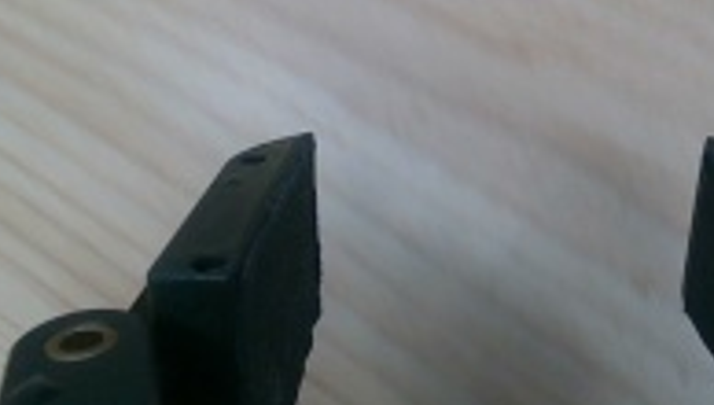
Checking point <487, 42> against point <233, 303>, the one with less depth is point <233, 303>.
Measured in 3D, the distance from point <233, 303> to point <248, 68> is 88 mm.
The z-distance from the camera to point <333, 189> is 141 mm.
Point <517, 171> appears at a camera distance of 140 mm.
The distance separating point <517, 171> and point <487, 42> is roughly 27 mm.
